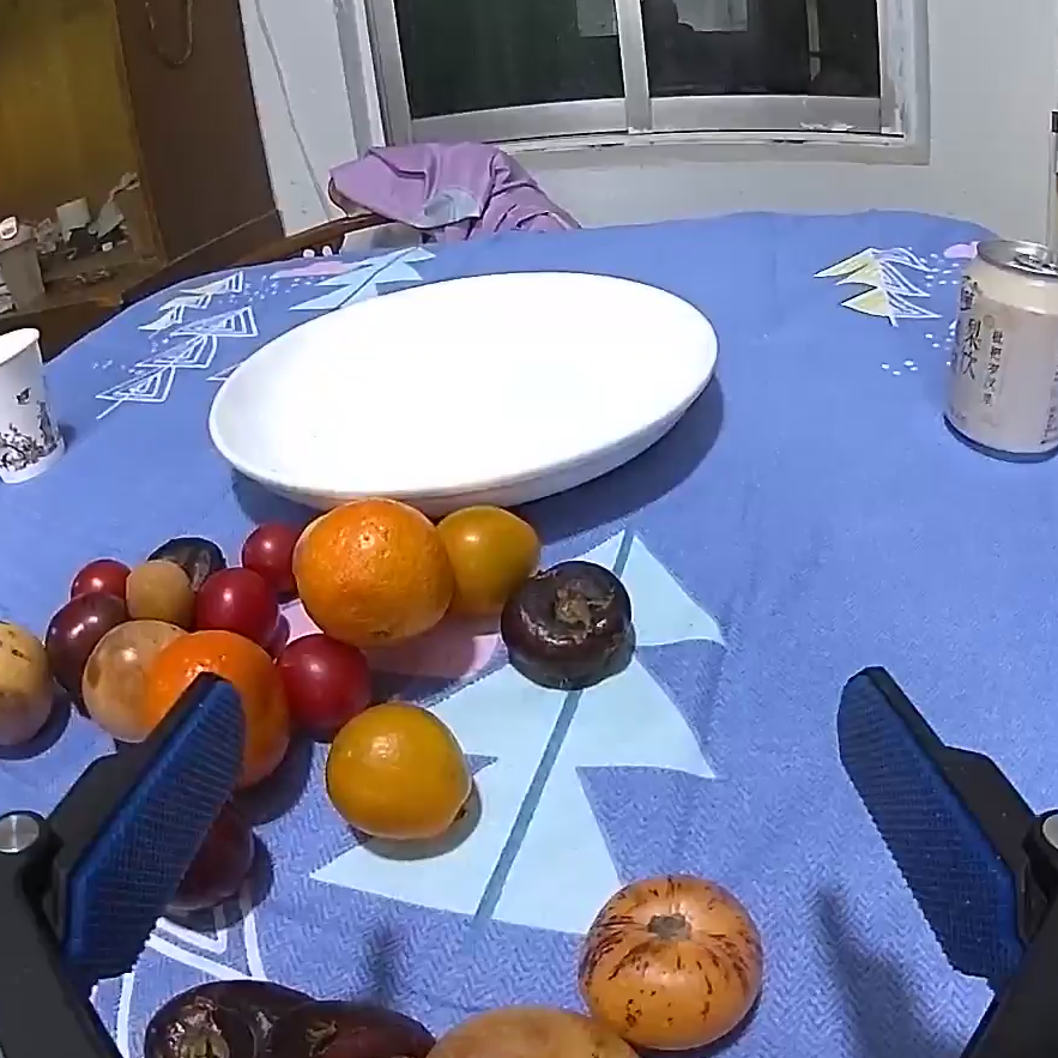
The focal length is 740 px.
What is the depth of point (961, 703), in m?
0.192
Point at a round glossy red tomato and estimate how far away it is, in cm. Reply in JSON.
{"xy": [330, 682], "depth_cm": 20.8}
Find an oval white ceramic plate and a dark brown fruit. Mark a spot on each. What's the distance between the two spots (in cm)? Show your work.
Oval white ceramic plate: at (502, 391), depth ≈ 39.5 cm
Dark brown fruit: at (569, 617), depth ≈ 22.5 cm
Offset across the image ≈ 9.3 cm
Depth offset = 39.5 - 22.5 = 17.0 cm
Total distance = sqrt(offset across the image^2 + depth offset^2) = sqrt(9.3^2 + 17.0^2) = 19.4 cm
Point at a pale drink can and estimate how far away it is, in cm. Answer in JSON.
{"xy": [1021, 303], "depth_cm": 26.2}
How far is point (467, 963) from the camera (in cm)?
14.8
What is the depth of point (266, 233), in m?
1.501
